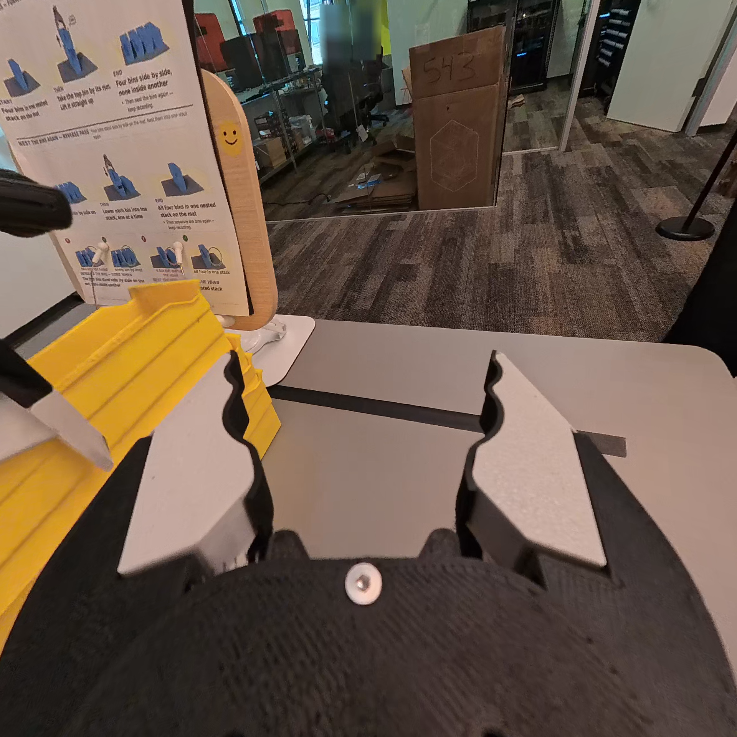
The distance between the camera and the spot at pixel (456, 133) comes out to 2093 mm.
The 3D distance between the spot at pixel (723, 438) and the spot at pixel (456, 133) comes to 2449 mm.
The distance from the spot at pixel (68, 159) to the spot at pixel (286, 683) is 512 mm.
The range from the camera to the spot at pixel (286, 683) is 41 mm.
